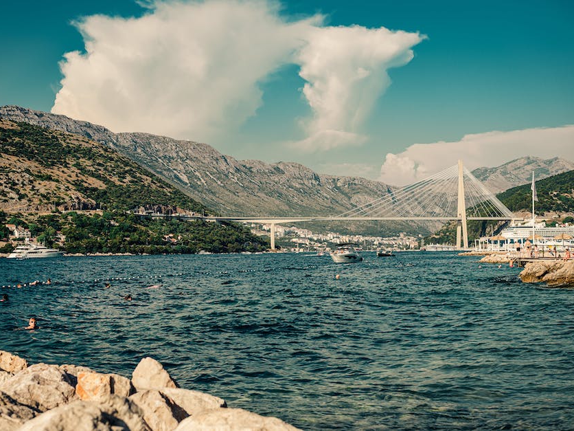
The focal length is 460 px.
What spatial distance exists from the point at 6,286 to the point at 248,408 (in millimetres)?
41560

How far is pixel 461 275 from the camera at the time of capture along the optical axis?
54.2 meters

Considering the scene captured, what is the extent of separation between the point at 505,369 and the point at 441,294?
2139 cm

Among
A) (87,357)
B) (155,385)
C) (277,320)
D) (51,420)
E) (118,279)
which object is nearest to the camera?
(51,420)

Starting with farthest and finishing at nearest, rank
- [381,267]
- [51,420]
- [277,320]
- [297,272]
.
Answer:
[381,267] > [297,272] > [277,320] > [51,420]

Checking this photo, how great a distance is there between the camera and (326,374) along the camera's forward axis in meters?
13.0

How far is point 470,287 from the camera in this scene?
127 ft

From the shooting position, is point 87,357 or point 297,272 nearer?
point 87,357

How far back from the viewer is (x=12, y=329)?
70.0 feet

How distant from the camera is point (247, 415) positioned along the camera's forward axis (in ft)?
19.7

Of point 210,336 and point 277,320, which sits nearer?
point 210,336

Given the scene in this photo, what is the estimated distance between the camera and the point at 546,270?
40.9 metres

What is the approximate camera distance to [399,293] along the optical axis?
1397 inches

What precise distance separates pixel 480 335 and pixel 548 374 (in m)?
5.86

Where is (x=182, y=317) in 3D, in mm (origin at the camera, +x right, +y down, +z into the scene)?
(-5374, 5293, 23958)

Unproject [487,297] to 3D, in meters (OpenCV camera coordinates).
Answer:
(13.57, 5.53, 31.38)

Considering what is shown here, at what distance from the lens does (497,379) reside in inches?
485

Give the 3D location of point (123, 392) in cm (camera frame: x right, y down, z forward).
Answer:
(-263, 286, 747)

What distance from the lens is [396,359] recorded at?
578 inches

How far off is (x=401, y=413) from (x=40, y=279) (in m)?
52.3

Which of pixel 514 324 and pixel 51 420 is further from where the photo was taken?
pixel 514 324

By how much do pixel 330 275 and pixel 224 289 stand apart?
20367 mm

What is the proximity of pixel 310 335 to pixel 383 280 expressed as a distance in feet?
104
